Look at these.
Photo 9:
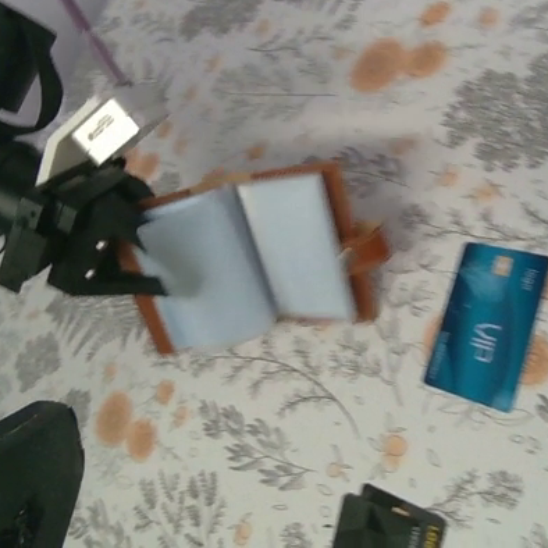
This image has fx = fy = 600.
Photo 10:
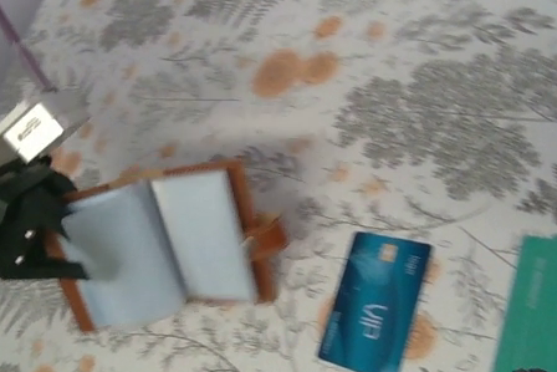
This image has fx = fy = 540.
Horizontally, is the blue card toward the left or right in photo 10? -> right
